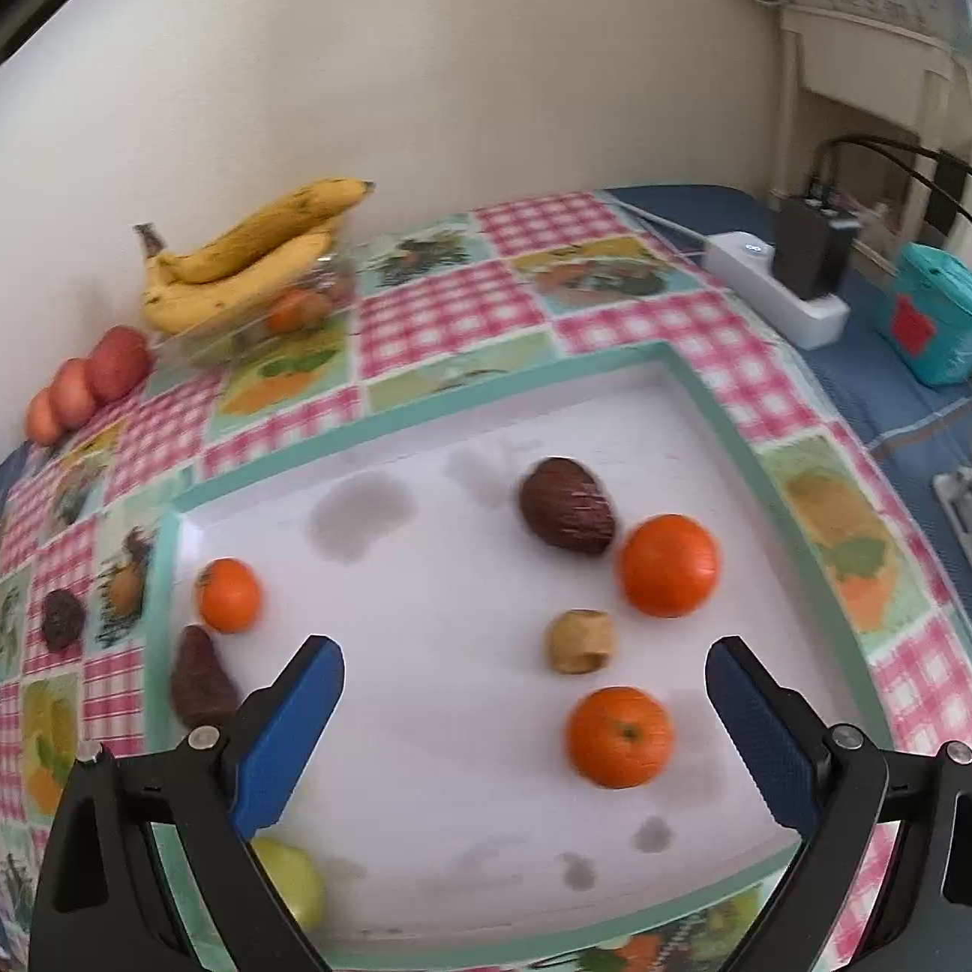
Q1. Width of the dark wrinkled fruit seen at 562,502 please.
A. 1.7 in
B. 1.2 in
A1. A

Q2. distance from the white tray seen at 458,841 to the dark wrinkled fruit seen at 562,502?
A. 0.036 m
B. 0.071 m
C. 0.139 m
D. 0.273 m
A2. C

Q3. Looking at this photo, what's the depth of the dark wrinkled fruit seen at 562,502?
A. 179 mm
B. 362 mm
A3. A

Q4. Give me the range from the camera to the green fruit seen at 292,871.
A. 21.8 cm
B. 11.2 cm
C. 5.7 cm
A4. B

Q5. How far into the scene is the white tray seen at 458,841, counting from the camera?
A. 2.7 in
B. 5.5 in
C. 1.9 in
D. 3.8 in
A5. B

